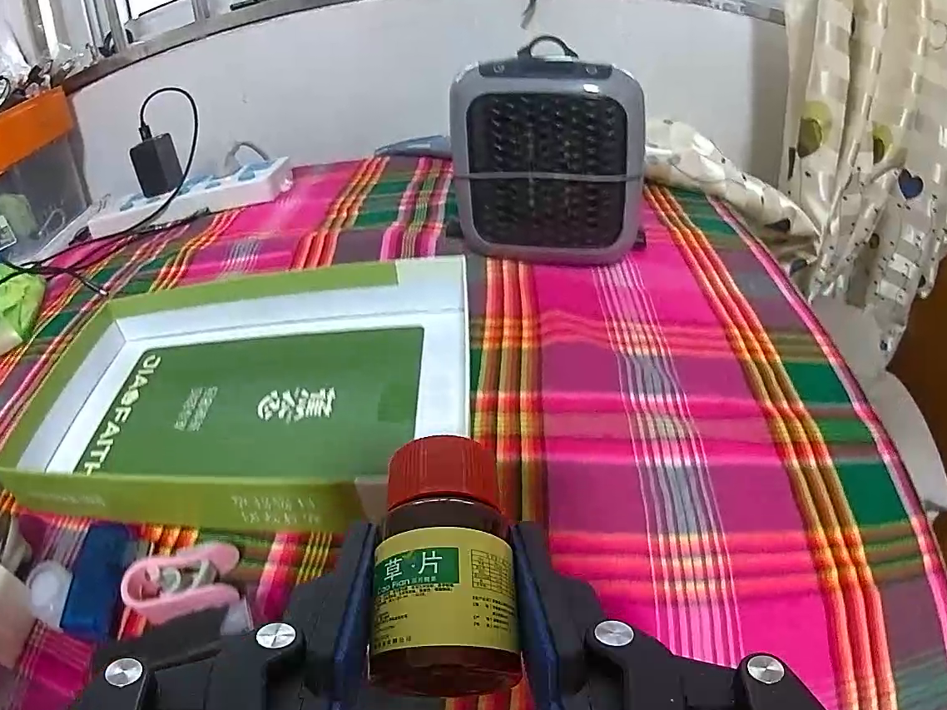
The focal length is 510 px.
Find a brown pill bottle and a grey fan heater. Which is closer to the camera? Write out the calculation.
Brown pill bottle: pixel (443, 577), depth: about 9.2 cm
Grey fan heater: pixel (545, 133), depth: about 25.3 cm
Compare the depths: 9.2 < 25.3
Closer to the camera: brown pill bottle
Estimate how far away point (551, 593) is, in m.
0.088
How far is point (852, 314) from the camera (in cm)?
66.4
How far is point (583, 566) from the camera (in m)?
0.171
